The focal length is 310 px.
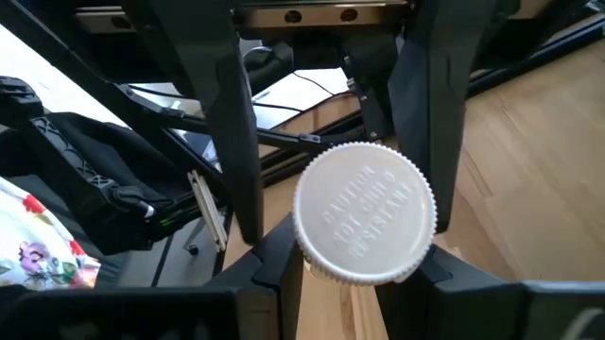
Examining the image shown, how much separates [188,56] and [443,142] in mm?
77

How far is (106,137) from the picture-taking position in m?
1.146

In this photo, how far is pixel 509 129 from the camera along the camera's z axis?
384mm

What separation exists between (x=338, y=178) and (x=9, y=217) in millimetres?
2287

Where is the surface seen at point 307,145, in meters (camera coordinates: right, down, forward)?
(-0.001, -0.041, 0.510)

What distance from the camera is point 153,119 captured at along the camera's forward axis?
468 mm

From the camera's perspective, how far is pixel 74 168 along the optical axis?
0.616 m

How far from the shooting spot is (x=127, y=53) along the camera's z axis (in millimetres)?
112

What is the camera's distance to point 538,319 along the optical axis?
3.6 cm

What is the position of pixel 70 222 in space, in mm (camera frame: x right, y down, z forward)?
(-1509, 330, 1914)

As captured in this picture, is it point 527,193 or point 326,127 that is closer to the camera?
point 527,193

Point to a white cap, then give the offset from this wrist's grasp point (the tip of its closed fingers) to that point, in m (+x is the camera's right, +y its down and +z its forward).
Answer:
[366,214], offset (0.001, -0.010, -0.049)

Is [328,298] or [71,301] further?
[328,298]

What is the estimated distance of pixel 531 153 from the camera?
0.350 metres

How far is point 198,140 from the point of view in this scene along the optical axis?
1.792 ft

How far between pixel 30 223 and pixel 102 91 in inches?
73.80

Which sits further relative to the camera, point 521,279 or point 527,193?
point 527,193

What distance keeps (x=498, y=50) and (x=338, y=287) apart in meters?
0.330
